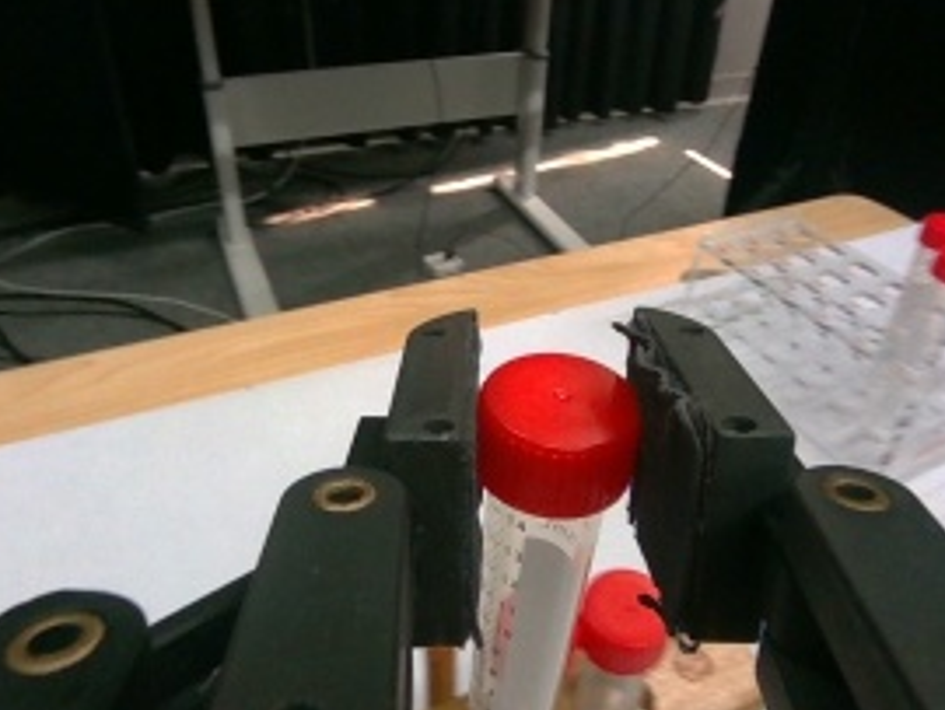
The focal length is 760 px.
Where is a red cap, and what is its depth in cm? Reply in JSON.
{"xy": [558, 407], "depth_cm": 8.8}
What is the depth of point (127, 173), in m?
1.51
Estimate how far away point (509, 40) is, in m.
2.21
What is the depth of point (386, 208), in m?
1.97
